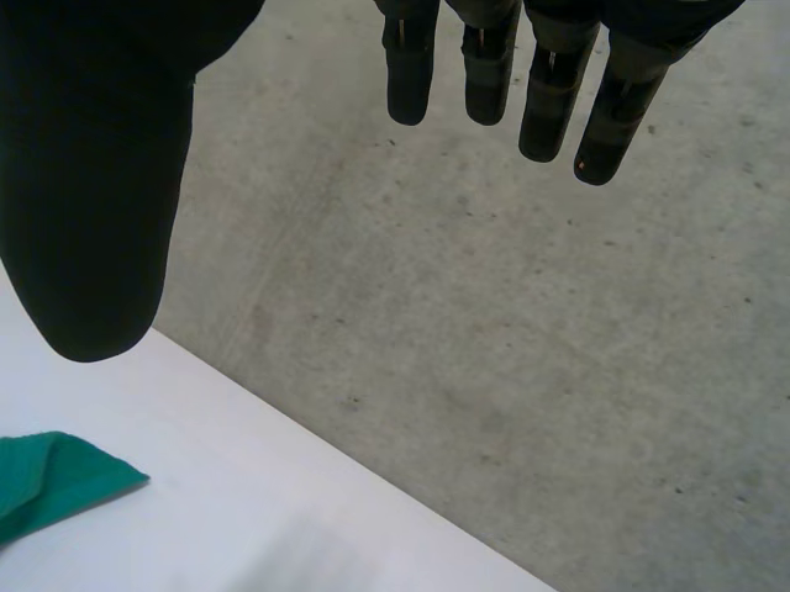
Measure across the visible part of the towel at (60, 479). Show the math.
Real size ≈ 7.1 cm
Edge pixels: (41, 434), (75, 513)
Size in the image = √((75 − 41)² + (513 − 434)²) = 86 px
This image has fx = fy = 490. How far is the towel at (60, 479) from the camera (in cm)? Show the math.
Distance from the camera = focal length × real size / size in the image = 490 × 7.1 / 86 = 40.5 cm
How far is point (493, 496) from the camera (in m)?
0.683
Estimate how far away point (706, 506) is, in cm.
63.1
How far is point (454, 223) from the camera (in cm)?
67.1
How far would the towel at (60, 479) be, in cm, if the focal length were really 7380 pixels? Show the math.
Distance from the camera = focal length × real size / size in the image = 7380 × 7.1 / 86 = 609.3 cm
